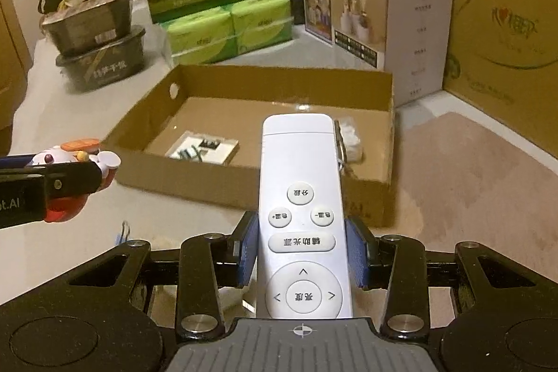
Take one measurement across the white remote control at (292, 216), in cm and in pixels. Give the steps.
True size ~ 3.3 cm
Opposite edges: (259, 216), (343, 216)
Apparent size = 343 - 259 = 84 px
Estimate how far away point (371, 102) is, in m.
0.49
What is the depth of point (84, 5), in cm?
58.0
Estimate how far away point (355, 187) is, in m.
0.31
